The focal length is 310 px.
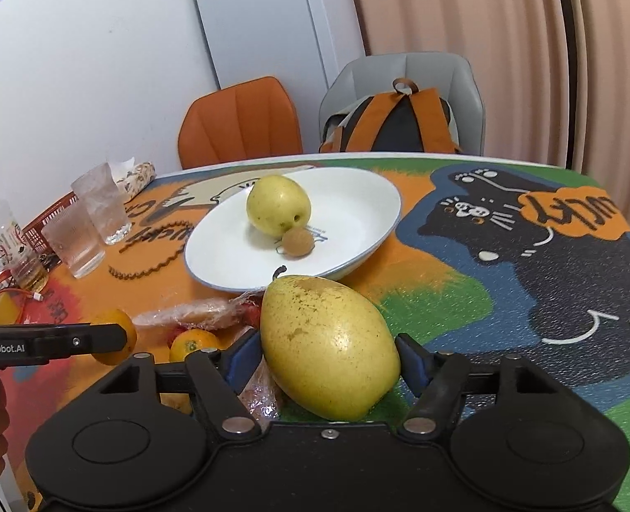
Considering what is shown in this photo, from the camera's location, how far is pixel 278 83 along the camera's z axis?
1.01 meters

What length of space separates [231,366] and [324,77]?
3.678ft

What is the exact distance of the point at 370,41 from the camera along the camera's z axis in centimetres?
119.6

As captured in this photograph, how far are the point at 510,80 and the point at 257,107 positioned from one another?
111.7 centimetres

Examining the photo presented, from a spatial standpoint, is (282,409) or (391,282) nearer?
(282,409)

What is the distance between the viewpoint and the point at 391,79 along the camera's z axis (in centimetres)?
75.3

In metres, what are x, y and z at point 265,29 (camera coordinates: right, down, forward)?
(-0.196, -0.853, 0.925)

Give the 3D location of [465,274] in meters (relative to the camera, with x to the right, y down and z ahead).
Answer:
(0.119, 0.014, 0.225)

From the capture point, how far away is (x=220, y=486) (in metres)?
0.04

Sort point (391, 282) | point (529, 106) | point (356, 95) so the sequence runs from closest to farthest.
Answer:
point (391, 282), point (356, 95), point (529, 106)

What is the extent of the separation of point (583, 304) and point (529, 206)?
14.9 cm

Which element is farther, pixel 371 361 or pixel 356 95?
pixel 356 95

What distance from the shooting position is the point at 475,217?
0.28 meters

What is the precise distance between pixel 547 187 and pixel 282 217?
0.32 m

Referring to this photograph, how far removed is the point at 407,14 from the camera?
1.05 meters

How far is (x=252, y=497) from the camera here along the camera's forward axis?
0.125 ft

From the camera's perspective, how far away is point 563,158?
3.493ft

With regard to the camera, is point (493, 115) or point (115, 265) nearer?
point (115, 265)

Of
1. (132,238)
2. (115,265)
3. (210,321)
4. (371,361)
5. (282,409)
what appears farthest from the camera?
(132,238)

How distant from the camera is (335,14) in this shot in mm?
902

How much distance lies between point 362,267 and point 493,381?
0.604 feet

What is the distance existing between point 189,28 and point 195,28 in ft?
0.10

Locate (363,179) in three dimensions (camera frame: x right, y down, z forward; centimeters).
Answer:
(5.1, -8.1, 31.8)
